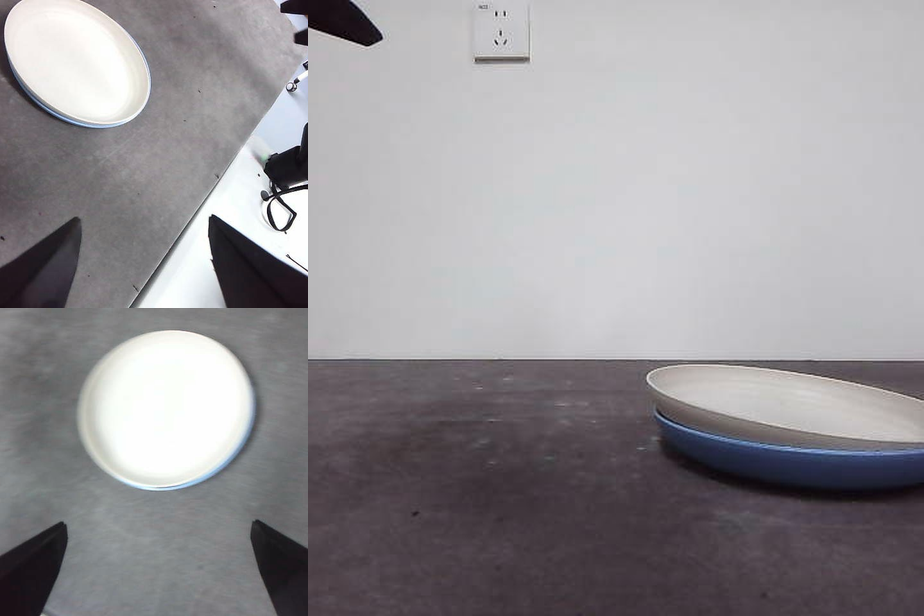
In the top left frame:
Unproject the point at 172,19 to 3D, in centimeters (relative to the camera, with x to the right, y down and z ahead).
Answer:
(3.5, -26.2, 57.1)

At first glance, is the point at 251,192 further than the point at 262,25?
No

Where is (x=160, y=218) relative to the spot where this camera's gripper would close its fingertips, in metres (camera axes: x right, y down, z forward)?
(0.011, 0.059, 0.272)

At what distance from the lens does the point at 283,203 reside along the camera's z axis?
52.2 cm

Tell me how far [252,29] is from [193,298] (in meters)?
0.619

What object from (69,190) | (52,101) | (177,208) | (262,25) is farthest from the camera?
(262,25)

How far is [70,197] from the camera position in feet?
1.123

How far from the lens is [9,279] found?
7.6 cm

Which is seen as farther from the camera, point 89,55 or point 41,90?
point 89,55

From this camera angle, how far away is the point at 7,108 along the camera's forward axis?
1.126ft

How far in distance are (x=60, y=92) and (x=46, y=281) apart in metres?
0.329

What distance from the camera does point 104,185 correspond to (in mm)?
371

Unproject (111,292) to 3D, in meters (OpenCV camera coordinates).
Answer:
(-0.048, 0.156, 0.328)

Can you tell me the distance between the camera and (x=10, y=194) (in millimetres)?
310

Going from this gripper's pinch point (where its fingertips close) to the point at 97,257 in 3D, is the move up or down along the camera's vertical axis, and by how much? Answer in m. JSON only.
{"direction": "down", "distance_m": 0.089}

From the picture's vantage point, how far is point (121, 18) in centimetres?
50.3

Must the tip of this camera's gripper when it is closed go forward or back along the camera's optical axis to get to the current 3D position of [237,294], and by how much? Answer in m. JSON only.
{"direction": "back", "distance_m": 0.030}

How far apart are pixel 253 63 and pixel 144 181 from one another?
1.378ft

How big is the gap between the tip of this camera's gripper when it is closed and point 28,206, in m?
0.236

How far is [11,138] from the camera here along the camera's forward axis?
0.332m

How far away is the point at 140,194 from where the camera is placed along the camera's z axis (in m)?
0.394

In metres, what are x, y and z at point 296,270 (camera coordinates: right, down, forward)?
(0.039, 0.032, 0.082)

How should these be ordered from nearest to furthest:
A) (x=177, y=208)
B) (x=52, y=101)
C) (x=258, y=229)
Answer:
(x=52, y=101)
(x=177, y=208)
(x=258, y=229)

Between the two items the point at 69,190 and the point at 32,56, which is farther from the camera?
the point at 32,56

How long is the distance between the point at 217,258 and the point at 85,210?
26.2cm

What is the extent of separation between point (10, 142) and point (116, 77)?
188mm

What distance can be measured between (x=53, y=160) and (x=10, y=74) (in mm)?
122
